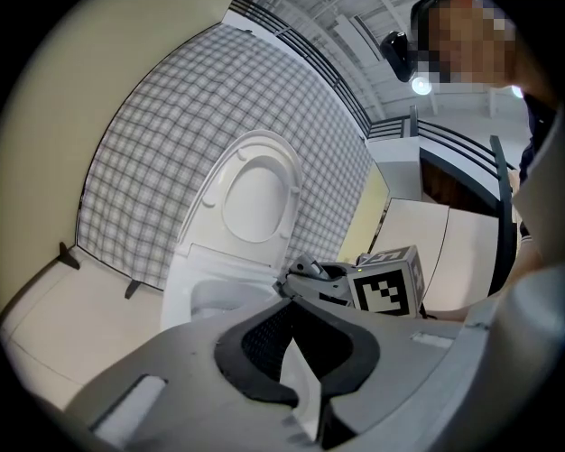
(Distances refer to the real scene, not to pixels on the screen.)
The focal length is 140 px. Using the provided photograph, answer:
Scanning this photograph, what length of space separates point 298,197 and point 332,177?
609 mm

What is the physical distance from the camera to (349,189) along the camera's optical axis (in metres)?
1.158

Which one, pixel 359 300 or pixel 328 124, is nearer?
pixel 359 300

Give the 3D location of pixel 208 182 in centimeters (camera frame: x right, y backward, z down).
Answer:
(-22.3, -36.9, -13.0)

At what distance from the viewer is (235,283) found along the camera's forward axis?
0.376 metres

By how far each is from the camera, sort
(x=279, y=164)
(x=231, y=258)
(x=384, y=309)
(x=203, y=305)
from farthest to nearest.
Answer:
(x=279, y=164)
(x=231, y=258)
(x=203, y=305)
(x=384, y=309)

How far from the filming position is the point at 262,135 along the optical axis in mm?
464

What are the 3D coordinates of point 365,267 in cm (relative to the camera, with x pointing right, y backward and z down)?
(9.1, -13.3, 4.6)

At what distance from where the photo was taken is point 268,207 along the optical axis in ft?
1.757

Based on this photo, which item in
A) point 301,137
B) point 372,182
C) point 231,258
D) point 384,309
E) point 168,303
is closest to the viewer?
point 384,309

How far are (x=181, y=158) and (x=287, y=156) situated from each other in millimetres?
496

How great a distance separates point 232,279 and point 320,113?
3.805 ft

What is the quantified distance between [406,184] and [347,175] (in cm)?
199.7

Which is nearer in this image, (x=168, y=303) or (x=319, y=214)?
(x=168, y=303)

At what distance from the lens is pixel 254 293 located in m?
0.400

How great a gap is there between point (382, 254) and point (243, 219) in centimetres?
43.2

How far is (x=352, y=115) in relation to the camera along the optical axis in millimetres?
2032

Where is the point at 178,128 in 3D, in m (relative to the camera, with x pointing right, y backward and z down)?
(-0.504, -0.476, -0.470)

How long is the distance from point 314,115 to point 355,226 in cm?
109.5

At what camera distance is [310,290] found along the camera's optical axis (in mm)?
186

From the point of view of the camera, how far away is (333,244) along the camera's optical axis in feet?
3.973

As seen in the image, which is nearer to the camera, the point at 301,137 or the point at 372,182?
the point at 301,137

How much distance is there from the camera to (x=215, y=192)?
381 mm
